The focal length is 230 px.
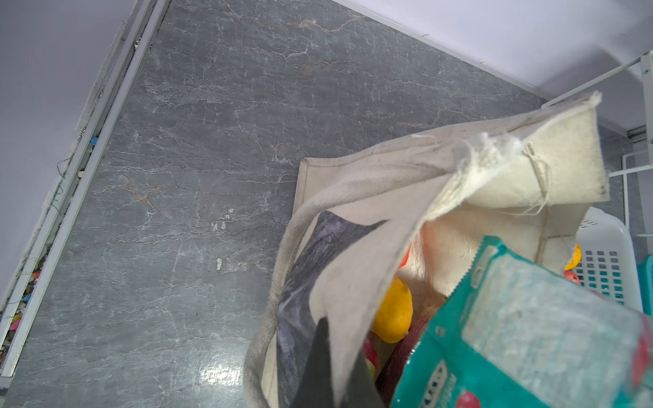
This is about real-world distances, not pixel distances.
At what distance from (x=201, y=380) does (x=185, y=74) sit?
1.278 ft

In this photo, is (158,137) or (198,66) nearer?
(158,137)

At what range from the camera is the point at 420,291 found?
32.5 centimetres

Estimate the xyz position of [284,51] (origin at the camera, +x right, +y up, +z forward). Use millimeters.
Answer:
(-79, 238, 390)

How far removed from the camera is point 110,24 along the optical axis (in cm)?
34.3

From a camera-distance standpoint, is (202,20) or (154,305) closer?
(154,305)

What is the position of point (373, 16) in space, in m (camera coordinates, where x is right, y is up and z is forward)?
(0.084, 0.345, 0.457)

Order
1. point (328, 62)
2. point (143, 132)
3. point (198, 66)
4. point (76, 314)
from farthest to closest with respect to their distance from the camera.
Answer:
point (328, 62)
point (198, 66)
point (143, 132)
point (76, 314)

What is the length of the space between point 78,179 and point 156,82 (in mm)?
167

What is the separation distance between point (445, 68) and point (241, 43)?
40.4 cm

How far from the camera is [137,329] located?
0.891 ft

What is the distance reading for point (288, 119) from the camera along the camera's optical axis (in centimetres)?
36.9

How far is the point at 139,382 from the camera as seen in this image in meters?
0.26

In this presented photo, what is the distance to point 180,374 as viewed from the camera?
0.27 m

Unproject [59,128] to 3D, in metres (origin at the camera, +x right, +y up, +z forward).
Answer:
(-0.360, 0.090, 0.303)

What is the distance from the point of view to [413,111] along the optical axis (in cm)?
43.9

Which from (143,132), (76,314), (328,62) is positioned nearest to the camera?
(76,314)

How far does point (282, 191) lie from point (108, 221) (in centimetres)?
21.6

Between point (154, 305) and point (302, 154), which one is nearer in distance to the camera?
point (154, 305)

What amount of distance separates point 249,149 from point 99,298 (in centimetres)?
24.4

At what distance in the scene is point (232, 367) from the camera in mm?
289

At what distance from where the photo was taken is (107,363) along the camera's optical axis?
0.26m

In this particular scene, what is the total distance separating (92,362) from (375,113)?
497mm
